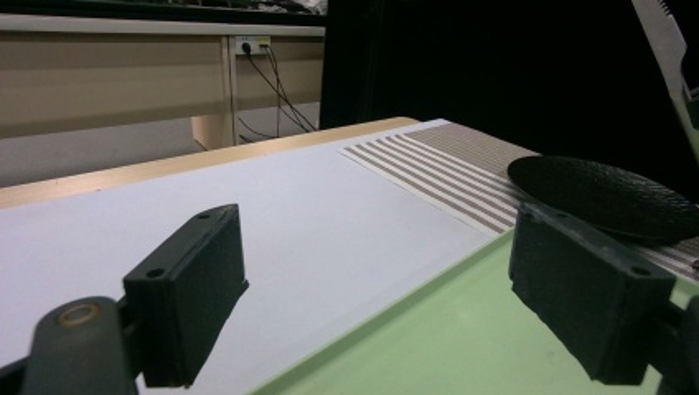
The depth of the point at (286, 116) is 82.4 in.
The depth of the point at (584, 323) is 3.0 in.
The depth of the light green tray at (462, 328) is 10.1 in.
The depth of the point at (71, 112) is 53.3 in.
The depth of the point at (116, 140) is 85.0 in.
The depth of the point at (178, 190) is 15.5 in.
